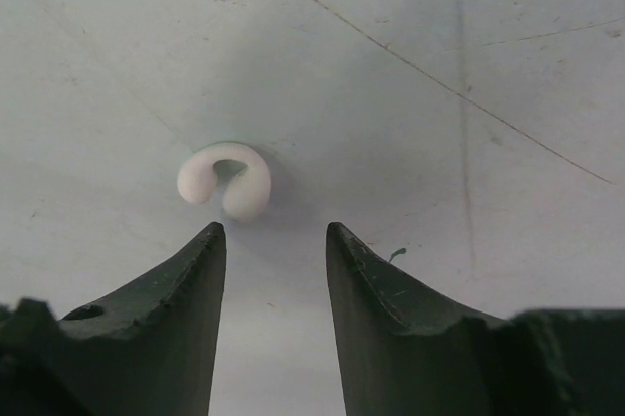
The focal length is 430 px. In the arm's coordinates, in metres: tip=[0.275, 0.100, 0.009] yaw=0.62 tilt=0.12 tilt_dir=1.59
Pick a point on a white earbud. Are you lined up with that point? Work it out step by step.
White earbud: pixel (248, 189)
Spot straight below the gripper: (271, 213)
Offset right in the picture ≈ -0.007 m
Offset up in the picture ≈ 0.018 m
Picture right, in the arm's axes = (cos(yaw), sin(yaw)) = (cos(0.62), sin(0.62)) = (0.814, 0.581)
Picture up, in the arm's axes = (-sin(yaw), cos(yaw)) = (-0.581, 0.814)
Move = offset right × picture right + offset up × picture up = -0.007 × (0.814, 0.581) + 0.018 × (-0.581, 0.814) = (-0.016, 0.011) m
New position = tip + move = (0.275, 0.100) + (-0.016, 0.011) = (0.259, 0.111) m
Length of the move = √((-0.016)² + 0.011²) = 0.019 m
Lined up (within 0.02 m)? 0.019 < 0.02, so yes
